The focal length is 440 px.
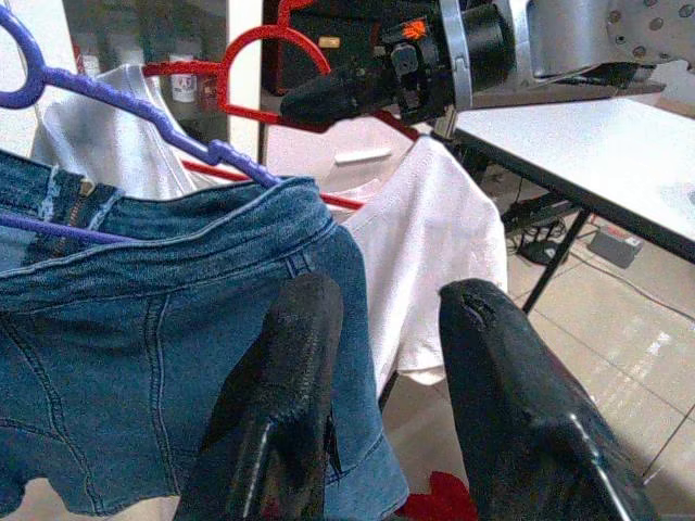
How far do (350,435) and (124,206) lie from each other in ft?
0.705

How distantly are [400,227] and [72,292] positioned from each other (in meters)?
0.229

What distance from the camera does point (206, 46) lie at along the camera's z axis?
774 millimetres

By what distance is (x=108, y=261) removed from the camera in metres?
0.205

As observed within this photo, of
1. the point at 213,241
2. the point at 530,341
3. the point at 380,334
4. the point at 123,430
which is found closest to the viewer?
the point at 530,341

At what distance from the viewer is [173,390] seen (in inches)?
10.21

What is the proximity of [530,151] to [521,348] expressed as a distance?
22.84 inches

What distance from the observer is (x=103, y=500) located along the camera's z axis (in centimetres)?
36.2

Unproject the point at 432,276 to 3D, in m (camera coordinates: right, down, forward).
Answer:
(0.076, 0.011, 0.389)

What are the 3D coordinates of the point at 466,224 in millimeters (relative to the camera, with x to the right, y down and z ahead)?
(97, -32, 356)

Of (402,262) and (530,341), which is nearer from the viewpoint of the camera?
(530,341)

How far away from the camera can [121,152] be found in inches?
12.29

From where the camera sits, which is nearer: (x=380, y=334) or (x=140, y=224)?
(x=140, y=224)

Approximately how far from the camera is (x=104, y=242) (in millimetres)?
232

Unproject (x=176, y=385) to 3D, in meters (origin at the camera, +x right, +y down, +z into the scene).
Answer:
(-0.098, 0.071, 0.257)

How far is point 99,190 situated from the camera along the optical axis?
0.260 meters

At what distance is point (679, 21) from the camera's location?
0.671ft

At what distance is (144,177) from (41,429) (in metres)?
0.184

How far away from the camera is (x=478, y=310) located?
0.260 ft

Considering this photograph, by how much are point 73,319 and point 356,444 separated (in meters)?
0.209

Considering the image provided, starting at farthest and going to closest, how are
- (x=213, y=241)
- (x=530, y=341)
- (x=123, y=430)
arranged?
(x=123, y=430) > (x=213, y=241) > (x=530, y=341)

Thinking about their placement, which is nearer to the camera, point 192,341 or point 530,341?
point 530,341

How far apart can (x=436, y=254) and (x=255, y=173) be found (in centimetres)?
21.1
